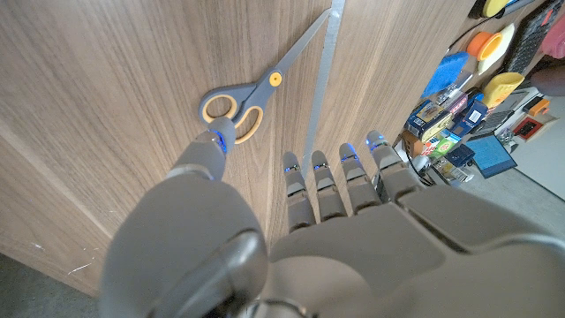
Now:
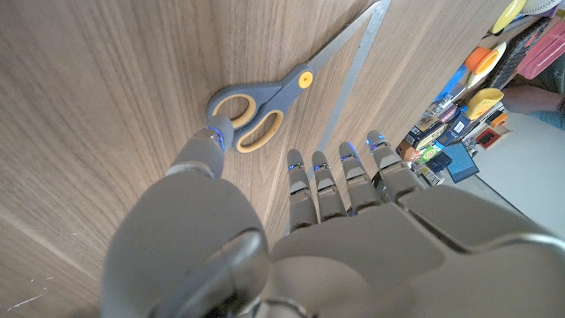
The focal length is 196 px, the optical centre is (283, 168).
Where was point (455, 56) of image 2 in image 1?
[434, 44]
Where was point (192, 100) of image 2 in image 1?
[187, 102]
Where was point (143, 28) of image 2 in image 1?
[146, 53]
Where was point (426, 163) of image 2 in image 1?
[446, 158]
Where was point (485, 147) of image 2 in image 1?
[525, 138]
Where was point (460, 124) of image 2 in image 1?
[475, 112]
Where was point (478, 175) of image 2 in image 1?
[519, 169]
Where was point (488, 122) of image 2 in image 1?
[526, 110]
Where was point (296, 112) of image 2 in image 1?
[276, 108]
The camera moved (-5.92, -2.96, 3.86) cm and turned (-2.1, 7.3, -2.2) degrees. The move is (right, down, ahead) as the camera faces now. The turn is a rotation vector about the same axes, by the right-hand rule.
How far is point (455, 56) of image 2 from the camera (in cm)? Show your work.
Same point in image 1: (434, 44)
Lens distortion: small, but non-square pixels can throw off triangulation
Estimated depth ≈ 32.4 cm
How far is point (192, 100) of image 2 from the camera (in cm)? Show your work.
Same point in image 1: (187, 102)
Lens distortion: small
Corrected for the turn = (187, 102) rotated by (2.1, -7.3, 2.2) degrees = (155, 84)
Disparity in x = 155 - 192 = -37 px
Pixels from centre = 155 - 283 = -128 px
Depth = (focal length * move right - pixels from centre * move ahead) / disparity = (196 * (-5.92) - (-128) * 3.86) / (-37) = (-1160.32 - (-494.08)) / (-37) = -666.24 / (-37) = 18.0 cm
